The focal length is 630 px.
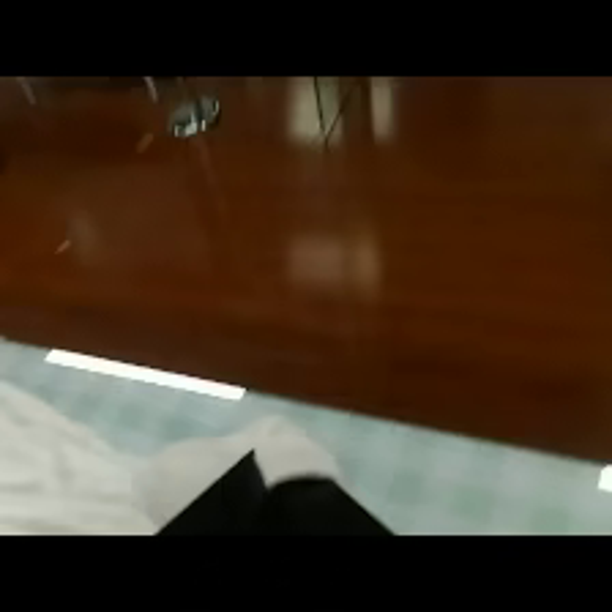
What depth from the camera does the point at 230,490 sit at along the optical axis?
15.7 cm

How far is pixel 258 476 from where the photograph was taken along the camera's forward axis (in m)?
0.165

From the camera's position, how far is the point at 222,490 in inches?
6.03
